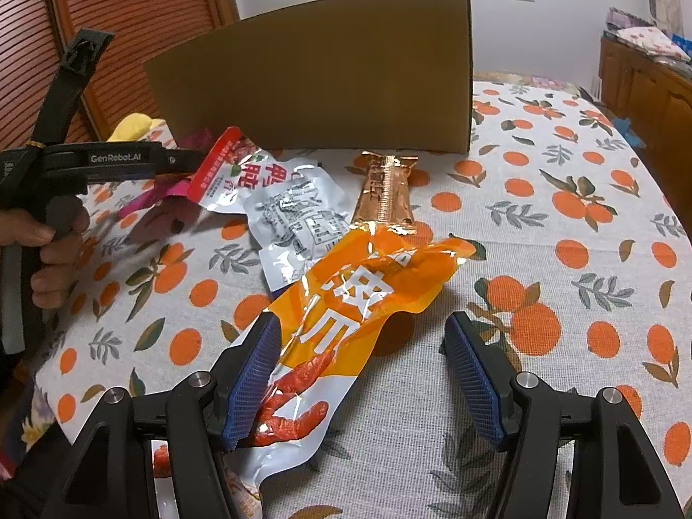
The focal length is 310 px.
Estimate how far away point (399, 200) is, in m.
0.173
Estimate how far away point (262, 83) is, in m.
0.219
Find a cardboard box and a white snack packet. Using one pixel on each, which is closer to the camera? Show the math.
Cardboard box: pixel (366, 69), depth ≈ 19.2 cm
White snack packet: pixel (298, 218), depth ≈ 16.2 cm
Depths: 16.2 < 19.2
Answer: white snack packet
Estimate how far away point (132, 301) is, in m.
0.159
